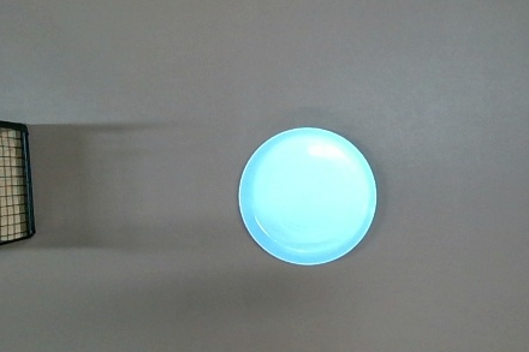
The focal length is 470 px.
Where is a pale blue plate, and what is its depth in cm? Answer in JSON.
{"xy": [307, 184], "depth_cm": 63.8}
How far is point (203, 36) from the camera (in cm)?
62.6
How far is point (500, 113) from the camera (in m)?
0.62
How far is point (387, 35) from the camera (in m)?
0.62
